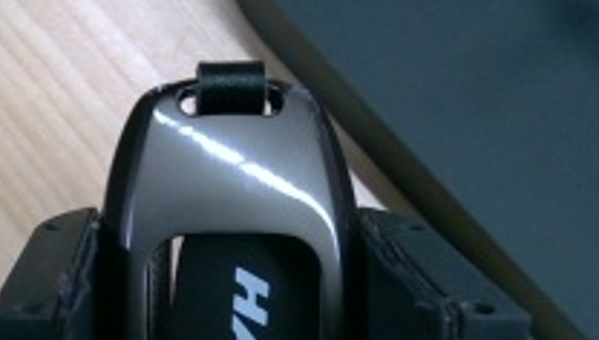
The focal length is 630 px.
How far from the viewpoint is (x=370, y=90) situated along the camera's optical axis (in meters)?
0.23

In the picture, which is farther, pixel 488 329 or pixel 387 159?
pixel 387 159

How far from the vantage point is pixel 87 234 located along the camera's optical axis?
0.09 metres

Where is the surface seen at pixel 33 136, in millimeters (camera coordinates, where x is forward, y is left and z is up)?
(212, 95, 12)

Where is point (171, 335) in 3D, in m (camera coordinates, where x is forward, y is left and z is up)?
(0.088, 0.018, -0.024)

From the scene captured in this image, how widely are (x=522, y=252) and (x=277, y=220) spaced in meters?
0.16

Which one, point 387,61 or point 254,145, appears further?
point 387,61

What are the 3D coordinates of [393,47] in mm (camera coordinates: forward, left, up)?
(240, -32, 43)

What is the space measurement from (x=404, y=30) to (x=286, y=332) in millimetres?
174

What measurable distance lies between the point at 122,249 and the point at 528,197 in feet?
0.58

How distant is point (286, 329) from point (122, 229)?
28mm

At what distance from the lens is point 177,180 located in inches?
3.57

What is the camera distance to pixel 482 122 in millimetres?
237

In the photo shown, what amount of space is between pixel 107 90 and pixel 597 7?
17.9 cm

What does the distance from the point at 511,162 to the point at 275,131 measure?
15.8cm

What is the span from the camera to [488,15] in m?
0.25

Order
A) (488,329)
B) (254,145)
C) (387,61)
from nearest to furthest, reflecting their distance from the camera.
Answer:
(488,329), (254,145), (387,61)

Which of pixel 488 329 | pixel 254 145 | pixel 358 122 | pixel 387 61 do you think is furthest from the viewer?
pixel 387 61

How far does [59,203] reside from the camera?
0.21 meters

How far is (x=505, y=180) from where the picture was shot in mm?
233

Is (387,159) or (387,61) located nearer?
(387,159)

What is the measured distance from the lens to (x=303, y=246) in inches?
3.58

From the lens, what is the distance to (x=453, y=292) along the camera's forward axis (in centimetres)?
7.8
